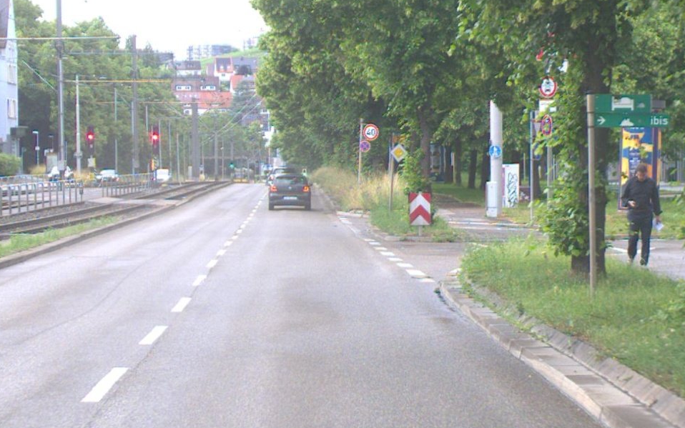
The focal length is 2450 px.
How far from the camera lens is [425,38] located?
198 feet

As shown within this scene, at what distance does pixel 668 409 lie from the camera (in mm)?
15624

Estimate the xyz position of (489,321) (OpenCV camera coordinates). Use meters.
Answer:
(1.63, 1.19, 27.19)

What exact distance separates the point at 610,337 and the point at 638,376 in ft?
11.5

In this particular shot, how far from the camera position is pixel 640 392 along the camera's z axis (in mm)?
16773

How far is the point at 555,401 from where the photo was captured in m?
17.3

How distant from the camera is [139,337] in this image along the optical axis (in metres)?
23.3

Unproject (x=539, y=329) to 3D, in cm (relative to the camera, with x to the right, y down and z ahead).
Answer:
(194, 113, 2414)

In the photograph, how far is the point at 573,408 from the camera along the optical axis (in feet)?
54.9

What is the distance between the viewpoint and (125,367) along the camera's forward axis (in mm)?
19504

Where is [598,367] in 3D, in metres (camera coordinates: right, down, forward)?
(1.98, 1.18, 18.97)

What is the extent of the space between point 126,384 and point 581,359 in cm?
395

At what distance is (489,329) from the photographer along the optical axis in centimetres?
2563

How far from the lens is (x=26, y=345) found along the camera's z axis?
22.0m
